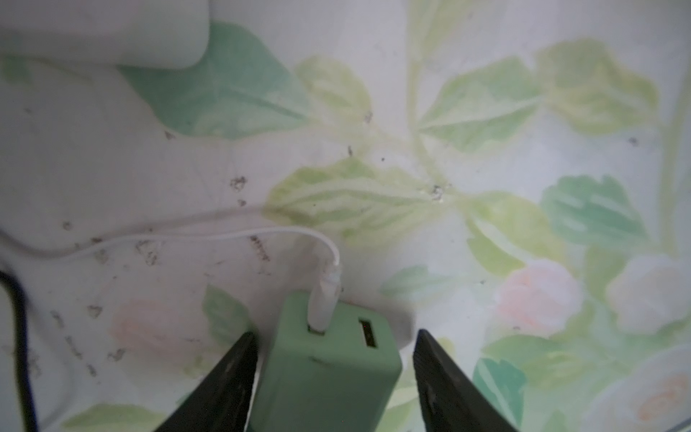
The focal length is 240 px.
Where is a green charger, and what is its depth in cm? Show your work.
Location: (329, 367)
Endpoints: (266, 358), (391, 392)
Size in pixels = sqrt((391 - 266)^2 + (392 - 358)^2) = 130 px
True size: about 3.9 cm
Depth = focal length * true size / size in pixels = 240 * 3.9 / 130 = 7.2 cm
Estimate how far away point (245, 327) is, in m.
0.093
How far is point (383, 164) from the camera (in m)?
0.078
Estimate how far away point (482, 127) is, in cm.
7.6
